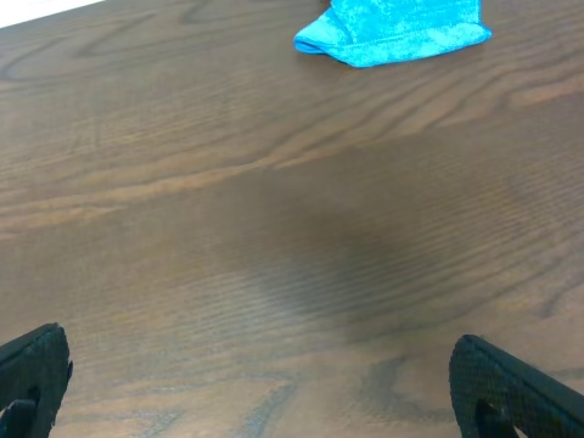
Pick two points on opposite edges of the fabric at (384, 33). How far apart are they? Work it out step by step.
Real span ≈ 19.1 cm
Opposite edges: (298, 33), (490, 33)
Apparent span = 490 − 298 = 192 px
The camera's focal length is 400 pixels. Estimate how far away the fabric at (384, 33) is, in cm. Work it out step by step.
Depth = focal length × real span / apparent span = 400 × 19.1 / 192 = 39.8 cm
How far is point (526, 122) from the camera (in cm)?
35.0
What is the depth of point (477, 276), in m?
0.290
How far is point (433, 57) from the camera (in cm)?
40.3
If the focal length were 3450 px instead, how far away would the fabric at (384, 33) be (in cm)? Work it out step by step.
Depth = focal length × real span / apparent span = 3450 × 19.1 / 192 = 343.2 cm
